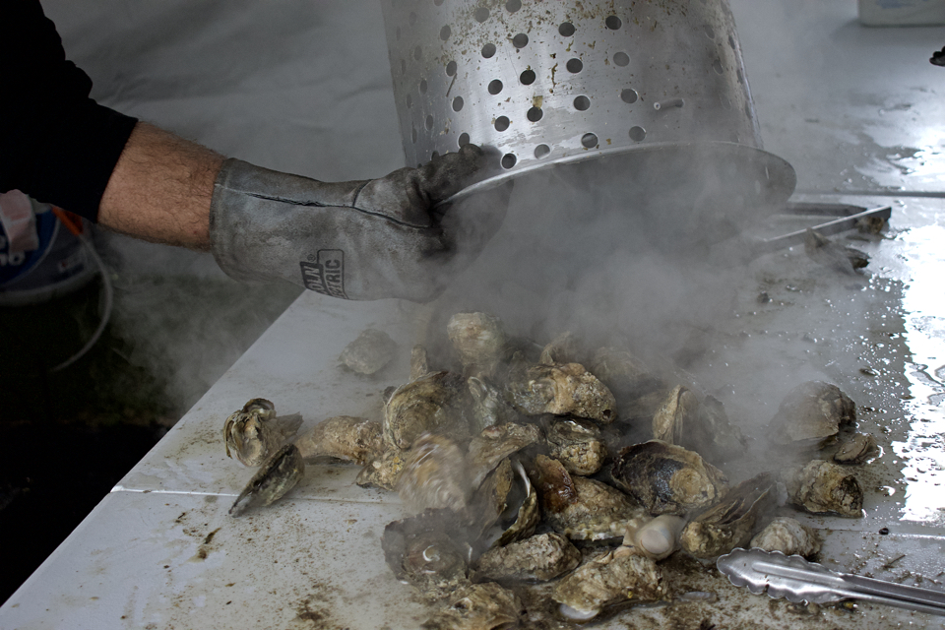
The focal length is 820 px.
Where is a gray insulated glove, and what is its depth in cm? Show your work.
Location: (343, 227)
Endpoints: (210, 230), (496, 227)
Span in pixels = sqrt((496 - 210)^2 + (230 - 227)^2) = 286 px
Real span: about 25.6 cm
Depth = focal length * real span / span in pixels = 820 * 25.6 / 286 = 73.4 cm
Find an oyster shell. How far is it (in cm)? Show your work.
Location: (667, 477)
Endpoints: (613, 465), (725, 491)
Span in pixels = sqrt((725 - 613)^2 + (491 - 465)^2) = 115 px
Real span: about 8.4 cm
Depth = focal length * real span / span in pixels = 820 * 8.4 / 115 = 59.9 cm
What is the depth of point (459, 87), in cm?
71.5
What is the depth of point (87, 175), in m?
0.722
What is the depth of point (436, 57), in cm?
72.7
